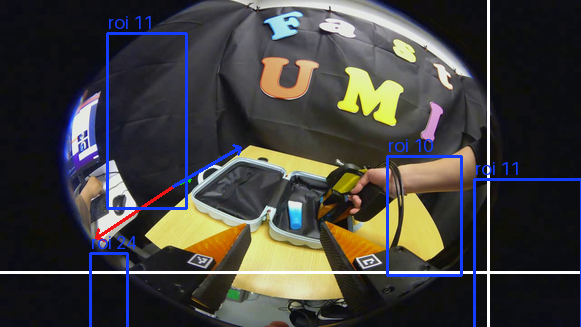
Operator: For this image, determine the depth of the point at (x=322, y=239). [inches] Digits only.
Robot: 5.2
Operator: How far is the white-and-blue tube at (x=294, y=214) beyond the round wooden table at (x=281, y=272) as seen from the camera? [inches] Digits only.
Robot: 6.0
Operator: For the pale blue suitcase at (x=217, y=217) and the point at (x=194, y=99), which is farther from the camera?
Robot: point at (x=194, y=99)
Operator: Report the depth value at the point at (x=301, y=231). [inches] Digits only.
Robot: 13.8
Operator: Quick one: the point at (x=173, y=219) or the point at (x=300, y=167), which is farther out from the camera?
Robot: point at (x=300, y=167)
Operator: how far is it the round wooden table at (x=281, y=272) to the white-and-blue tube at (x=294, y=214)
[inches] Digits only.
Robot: 7.6
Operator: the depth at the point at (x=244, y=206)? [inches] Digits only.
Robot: 13.9
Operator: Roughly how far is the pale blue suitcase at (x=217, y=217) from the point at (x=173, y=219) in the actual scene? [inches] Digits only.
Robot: 5.8
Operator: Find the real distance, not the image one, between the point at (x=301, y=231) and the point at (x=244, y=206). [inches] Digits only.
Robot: 6.6
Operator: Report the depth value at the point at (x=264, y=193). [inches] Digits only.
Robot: 16.7
